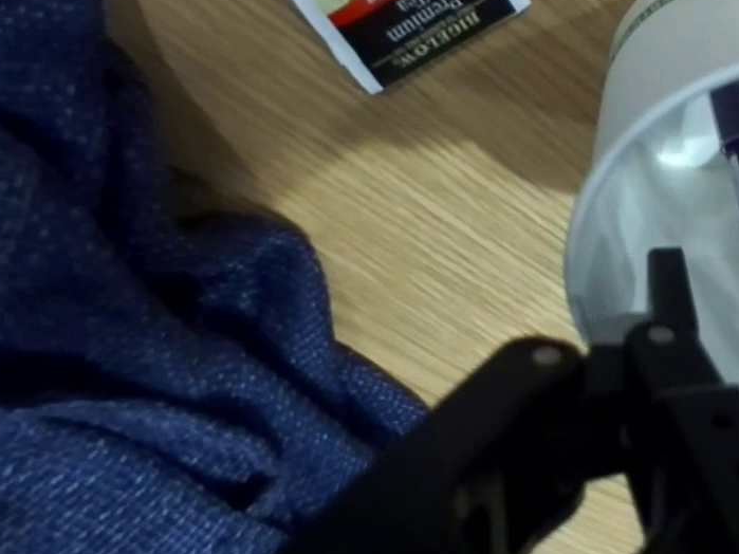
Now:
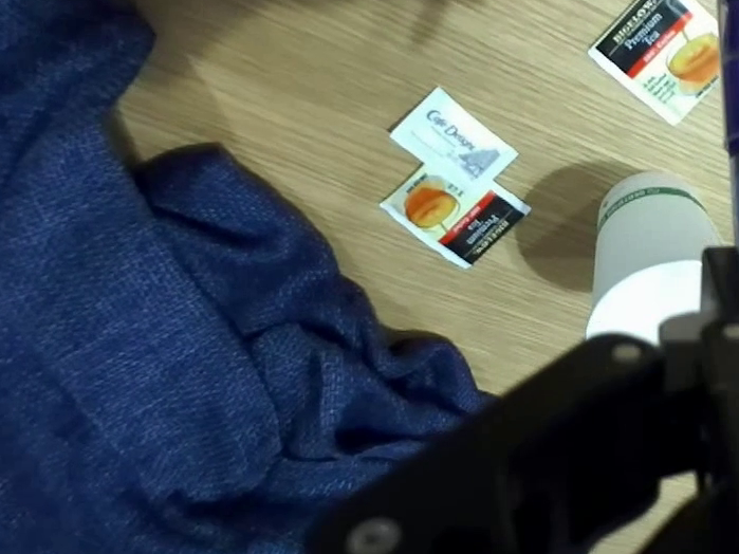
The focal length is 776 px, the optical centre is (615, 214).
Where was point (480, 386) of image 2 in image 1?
[339, 333]
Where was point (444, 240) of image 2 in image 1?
[342, 17]
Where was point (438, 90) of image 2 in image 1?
out of view
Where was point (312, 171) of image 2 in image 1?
out of view
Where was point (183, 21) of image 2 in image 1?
out of view
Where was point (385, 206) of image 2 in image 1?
out of view
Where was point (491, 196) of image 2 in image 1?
out of view
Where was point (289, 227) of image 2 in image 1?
out of view
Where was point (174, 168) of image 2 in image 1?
out of view
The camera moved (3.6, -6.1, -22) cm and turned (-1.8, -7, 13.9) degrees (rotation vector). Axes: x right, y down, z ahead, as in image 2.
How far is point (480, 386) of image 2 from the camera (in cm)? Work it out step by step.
Same point in image 1: (339, 333)
Lens distortion: small
With the camera's turn undone = (339, 333) rotated by (1.8, 7, -13.9) degrees = (474, 354)
Disparity in y = 354 - 386 = -32 px
Pixels from centre = 354 - 214 = 140 px
Depth = (focal length * move down - pixels from centre * move ahead) / disparity = (776 * (-6.1) - 140 * (-22)) / (-32) = (-4733.6 - (-3080)) / (-32) = -1653.6 / (-32) = 51.7 cm
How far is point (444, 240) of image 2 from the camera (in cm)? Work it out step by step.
Same point in image 1: (342, 17)
Lens distortion: small
With the camera's turn undone = (342, 17) rotated by (1.8, 7, -13.9) degrees = (402, 57)
Disparity in y = 57 - 240 = -183 px
Pixels from centre = 57 - 214 = -157 px
Depth = (focal length * move down - pixels from centre * move ahead) / disparity = (776 * (-6.1) - (-157) * (-22)) / (-183) = (-4733.6 - 3454) / (-183) = -8187.6 / (-183) = 44.7 cm
